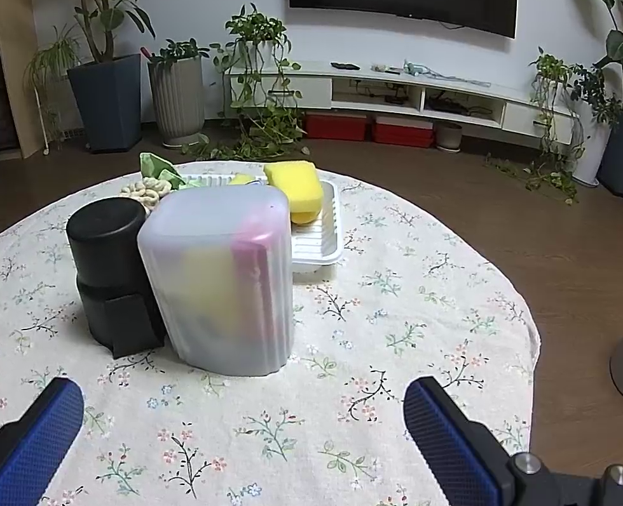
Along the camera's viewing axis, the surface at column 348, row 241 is 47 centimeters out.
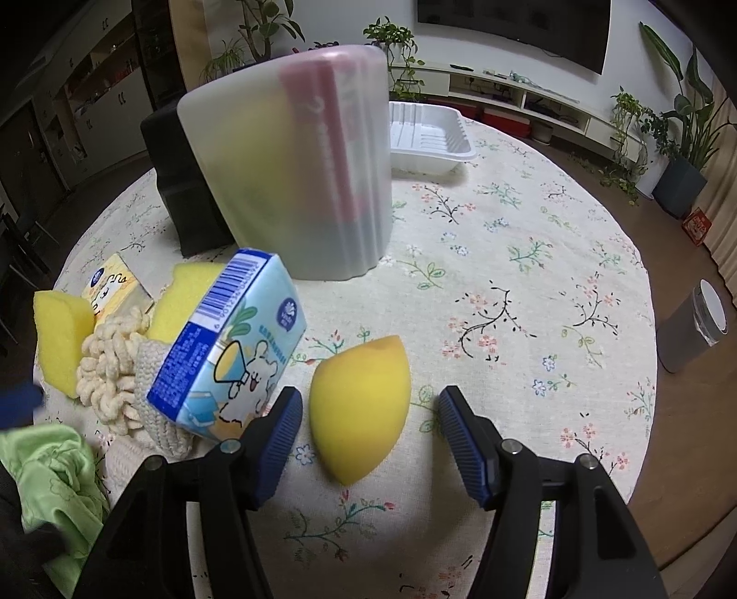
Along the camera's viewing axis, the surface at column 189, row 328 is 9 centimeters out.
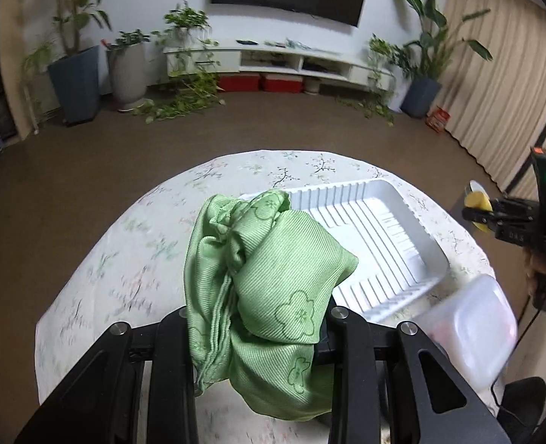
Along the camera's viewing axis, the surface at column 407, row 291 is 26 centimeters out.
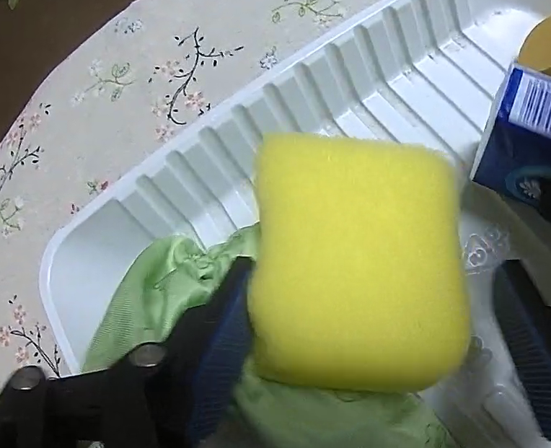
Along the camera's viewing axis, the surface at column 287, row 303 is 11 centimeters out.
